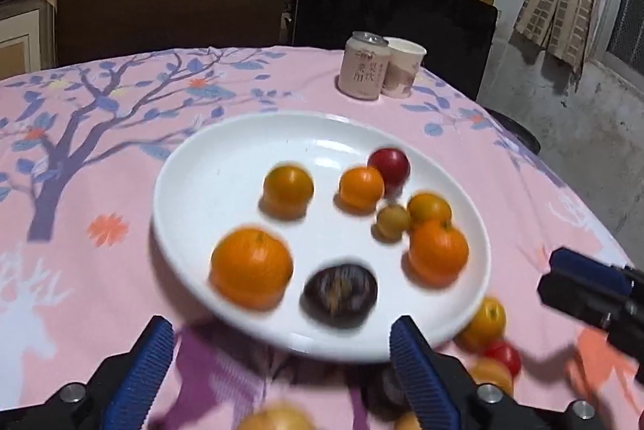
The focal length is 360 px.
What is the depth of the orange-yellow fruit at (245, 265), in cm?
20.2
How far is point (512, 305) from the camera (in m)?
0.243
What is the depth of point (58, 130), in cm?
33.5
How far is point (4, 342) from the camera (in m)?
0.166
